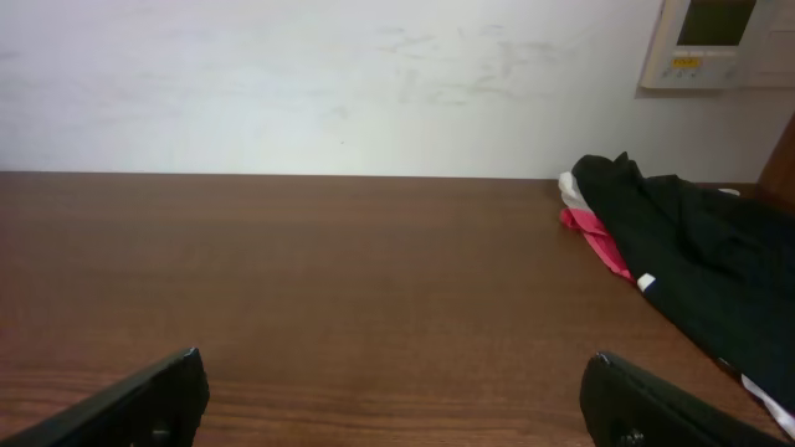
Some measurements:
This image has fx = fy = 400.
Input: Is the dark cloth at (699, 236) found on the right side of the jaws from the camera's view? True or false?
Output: True
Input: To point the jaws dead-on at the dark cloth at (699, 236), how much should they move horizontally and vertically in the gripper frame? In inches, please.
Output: right 12.2, down 4.4
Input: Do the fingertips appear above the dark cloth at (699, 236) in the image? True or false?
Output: False
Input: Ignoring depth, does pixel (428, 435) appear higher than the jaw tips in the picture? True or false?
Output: False
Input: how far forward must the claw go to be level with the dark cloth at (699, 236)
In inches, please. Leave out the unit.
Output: 11.6
